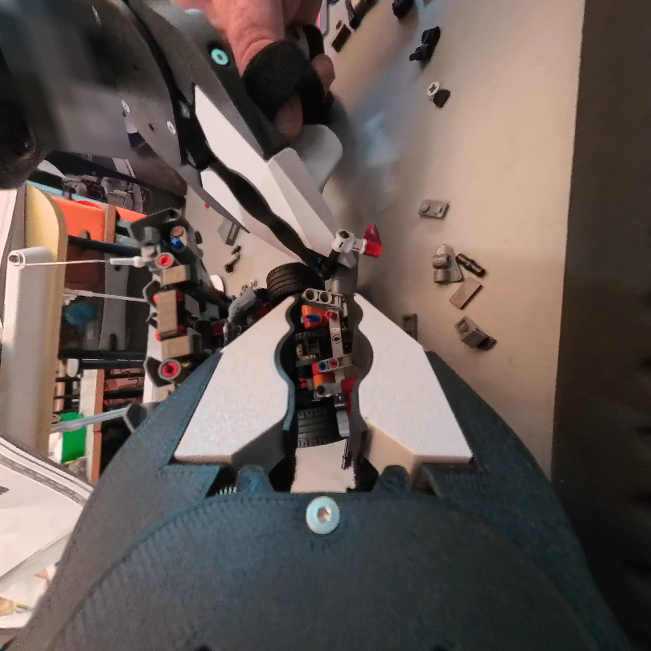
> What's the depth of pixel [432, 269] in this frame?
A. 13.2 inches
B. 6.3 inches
B. 6.3 inches
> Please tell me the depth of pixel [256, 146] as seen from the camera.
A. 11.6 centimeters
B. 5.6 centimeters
A. 11.6 centimeters
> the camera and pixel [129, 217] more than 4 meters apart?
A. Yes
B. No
B. No
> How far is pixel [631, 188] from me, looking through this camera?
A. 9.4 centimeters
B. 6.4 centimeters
A. 9.4 centimeters
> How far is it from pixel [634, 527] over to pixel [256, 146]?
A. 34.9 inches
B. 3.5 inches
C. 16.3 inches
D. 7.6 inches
D. 7.6 inches
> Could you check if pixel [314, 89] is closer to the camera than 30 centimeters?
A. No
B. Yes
B. Yes
